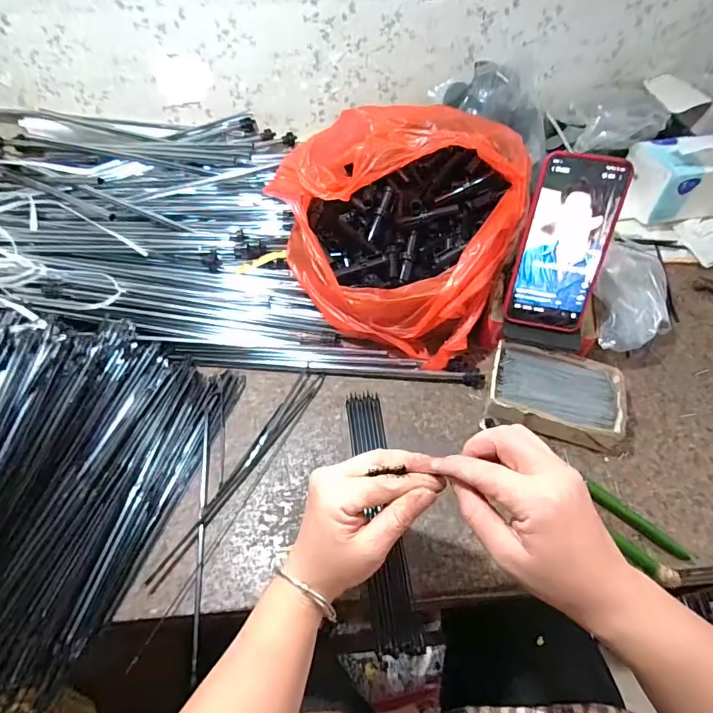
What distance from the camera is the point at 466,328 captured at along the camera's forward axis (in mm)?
475

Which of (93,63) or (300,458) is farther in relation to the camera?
(93,63)

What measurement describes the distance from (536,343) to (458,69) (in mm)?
458

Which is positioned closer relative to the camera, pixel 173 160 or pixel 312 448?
pixel 312 448

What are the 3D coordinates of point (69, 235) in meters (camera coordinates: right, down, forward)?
(-0.369, -0.156, 0.562)

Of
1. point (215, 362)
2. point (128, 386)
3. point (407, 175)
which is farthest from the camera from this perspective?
point (407, 175)

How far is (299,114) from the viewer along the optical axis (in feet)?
2.247

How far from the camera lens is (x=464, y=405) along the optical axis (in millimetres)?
475

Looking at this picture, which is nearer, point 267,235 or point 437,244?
point 437,244

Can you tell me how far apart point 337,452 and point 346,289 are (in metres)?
0.172

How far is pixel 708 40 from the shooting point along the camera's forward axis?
664 millimetres

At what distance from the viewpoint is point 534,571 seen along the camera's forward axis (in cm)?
23.9

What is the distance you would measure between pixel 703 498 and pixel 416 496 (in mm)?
323

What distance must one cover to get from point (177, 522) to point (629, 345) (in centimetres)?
49.5

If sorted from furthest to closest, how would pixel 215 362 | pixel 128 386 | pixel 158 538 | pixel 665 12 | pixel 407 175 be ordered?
pixel 665 12 > pixel 407 175 > pixel 215 362 > pixel 128 386 > pixel 158 538

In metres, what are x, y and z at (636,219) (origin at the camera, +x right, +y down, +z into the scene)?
(0.404, -0.197, 0.630)

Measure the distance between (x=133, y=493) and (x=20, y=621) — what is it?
0.385 ft

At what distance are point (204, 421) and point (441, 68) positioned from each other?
0.605m

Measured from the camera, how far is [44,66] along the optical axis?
59.8 cm

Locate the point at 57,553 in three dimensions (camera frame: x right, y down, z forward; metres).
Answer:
(-0.252, 0.166, 0.368)

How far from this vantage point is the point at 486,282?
0.462 meters

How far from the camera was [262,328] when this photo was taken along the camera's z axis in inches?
20.34

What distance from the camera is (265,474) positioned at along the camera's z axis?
0.427m
